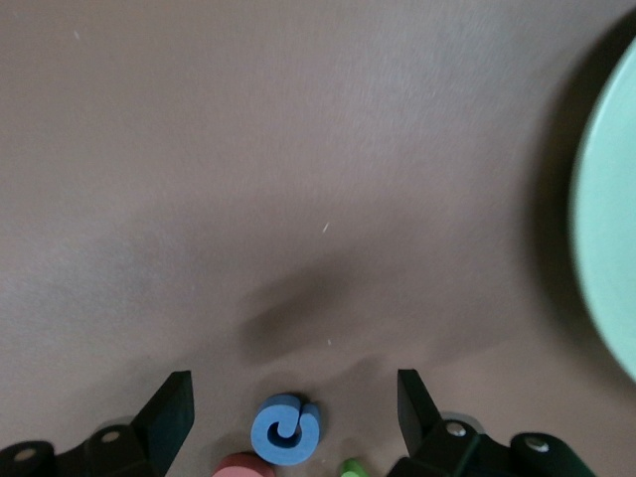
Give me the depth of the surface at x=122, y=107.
About 163 mm
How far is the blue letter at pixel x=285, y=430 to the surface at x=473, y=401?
About 89 mm
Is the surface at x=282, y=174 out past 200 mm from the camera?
No
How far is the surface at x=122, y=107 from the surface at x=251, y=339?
About 116 mm
